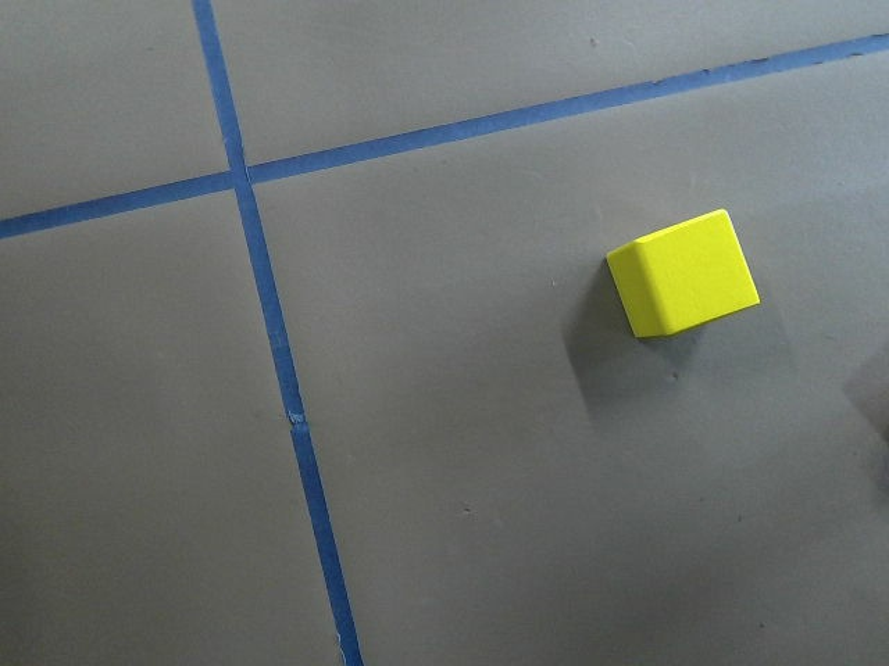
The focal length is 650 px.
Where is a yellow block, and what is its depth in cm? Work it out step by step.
Position in the image: (685, 275)
Endpoints: (620, 299), (743, 254)
Apparent size = √((743 − 620)² + (299 − 254)²) = 131 px
Actual size ≈ 6.3 cm
Depth = focal length × actual size / apparent size = 650 × 6.3 / 131 = 31.3 cm
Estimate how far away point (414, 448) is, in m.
0.346
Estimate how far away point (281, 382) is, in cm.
34.3
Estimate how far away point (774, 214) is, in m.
0.362
